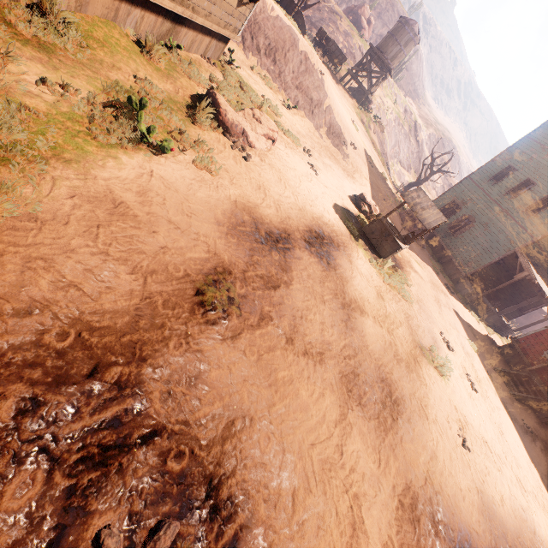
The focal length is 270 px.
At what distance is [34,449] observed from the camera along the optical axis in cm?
180

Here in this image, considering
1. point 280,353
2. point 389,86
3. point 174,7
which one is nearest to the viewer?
point 280,353

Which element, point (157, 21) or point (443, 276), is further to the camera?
point (443, 276)

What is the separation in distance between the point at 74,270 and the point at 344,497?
3841 mm

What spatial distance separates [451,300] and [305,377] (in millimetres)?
14318

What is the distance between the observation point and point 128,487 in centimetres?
200

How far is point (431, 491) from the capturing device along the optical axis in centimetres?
426

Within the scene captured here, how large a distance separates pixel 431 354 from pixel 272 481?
6.73 metres

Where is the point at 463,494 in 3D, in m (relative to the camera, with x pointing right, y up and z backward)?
(3.35, -3.90, -4.84)

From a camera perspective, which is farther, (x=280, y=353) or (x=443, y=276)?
(x=443, y=276)

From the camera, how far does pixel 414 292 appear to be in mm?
10453

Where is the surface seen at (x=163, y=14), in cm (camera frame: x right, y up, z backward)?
(-260, 610, -643)

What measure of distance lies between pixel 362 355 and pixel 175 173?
186 inches

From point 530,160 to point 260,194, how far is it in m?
22.3

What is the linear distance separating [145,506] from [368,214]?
1216cm

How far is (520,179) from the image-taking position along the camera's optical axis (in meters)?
18.5

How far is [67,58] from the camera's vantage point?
13.9 feet

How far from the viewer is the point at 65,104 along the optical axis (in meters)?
3.68

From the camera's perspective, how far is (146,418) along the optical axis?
2.32 metres

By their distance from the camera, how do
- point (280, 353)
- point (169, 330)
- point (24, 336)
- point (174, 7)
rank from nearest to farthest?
point (24, 336), point (169, 330), point (280, 353), point (174, 7)

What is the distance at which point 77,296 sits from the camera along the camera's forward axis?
248 centimetres

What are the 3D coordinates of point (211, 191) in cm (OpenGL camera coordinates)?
(-112, 147, -489)

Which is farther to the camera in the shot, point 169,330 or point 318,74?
point 318,74
